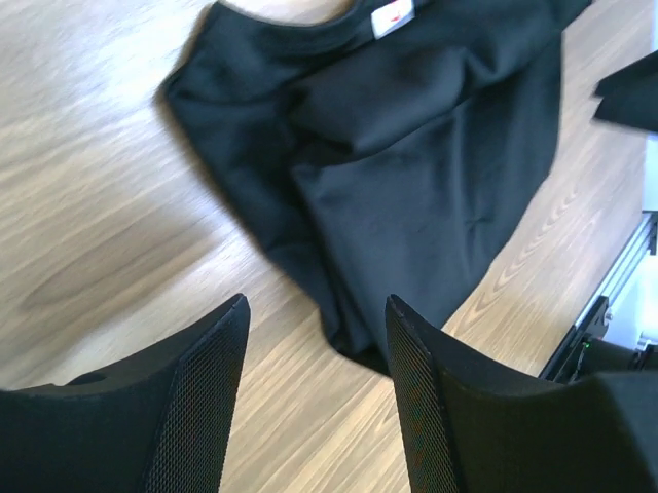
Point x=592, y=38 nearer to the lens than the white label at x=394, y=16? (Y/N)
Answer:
N
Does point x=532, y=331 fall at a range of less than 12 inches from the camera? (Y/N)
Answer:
N
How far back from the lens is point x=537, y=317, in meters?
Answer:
0.443 meters
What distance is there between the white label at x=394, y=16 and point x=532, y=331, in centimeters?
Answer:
36.4 centimeters
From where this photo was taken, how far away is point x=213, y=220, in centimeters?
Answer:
17.9 centimeters
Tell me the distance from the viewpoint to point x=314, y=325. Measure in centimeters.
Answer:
23.1 centimeters
